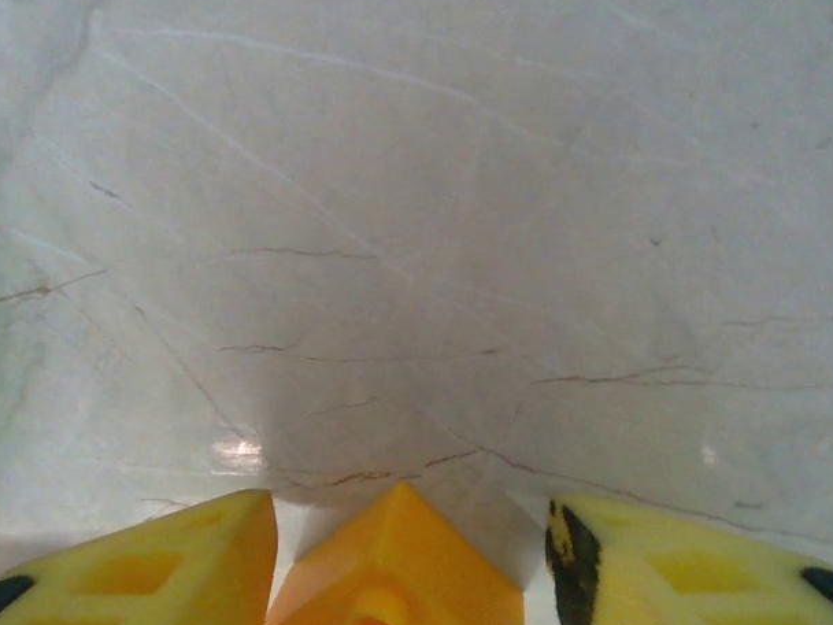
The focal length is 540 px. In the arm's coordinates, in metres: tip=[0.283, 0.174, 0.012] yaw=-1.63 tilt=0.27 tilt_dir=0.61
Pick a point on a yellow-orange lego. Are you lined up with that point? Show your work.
Yellow-orange lego: pixel (396, 576)
Spot straight below the gripper: (411, 517)
Error right in the image ≈ 0.000 m
Error up in the image ≈ 0.001 m
Image right, in the arm's axes = (cos(yaw), sin(yaw)) = (cos(-1.63), sin(-1.63)) = (-0.059, -0.998)
Image up, in the arm's axes = (-sin(yaw), cos(yaw)) = (0.998, -0.059)
Move = error right · image right + error up · image up = 0.000 · (-0.059, -0.998) + 0.001 · (0.998, -0.059) = (0.001, 0.000) m
Target = tip + move = (0.283, 0.174) + (0.001, 0.000) = (0.284, 0.174) m
Distance to move = √(0.001² + 0.000²) = 0.001 m
Lined up (within 0.02 m)? 0.001 < 0.02, so yes
